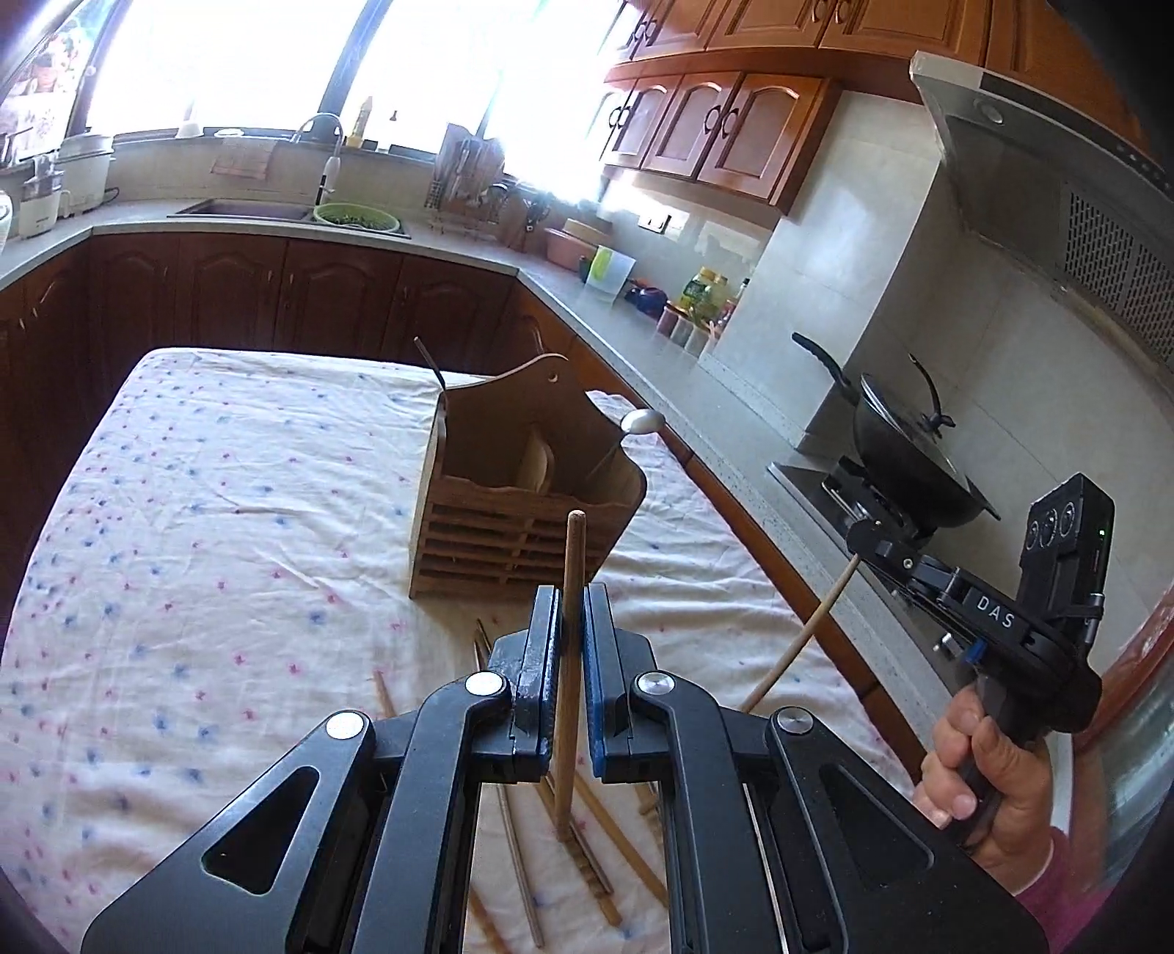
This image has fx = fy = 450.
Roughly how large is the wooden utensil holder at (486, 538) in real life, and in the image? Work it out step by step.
Actual size ≈ 17.9 cm
Opposite edges: (527, 598), (529, 362)
Apparent size = √((529 − 527)² + (598 − 362)²) = 236 px
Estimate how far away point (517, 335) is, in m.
1.273
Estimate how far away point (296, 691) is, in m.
0.224
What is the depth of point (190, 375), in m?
0.400
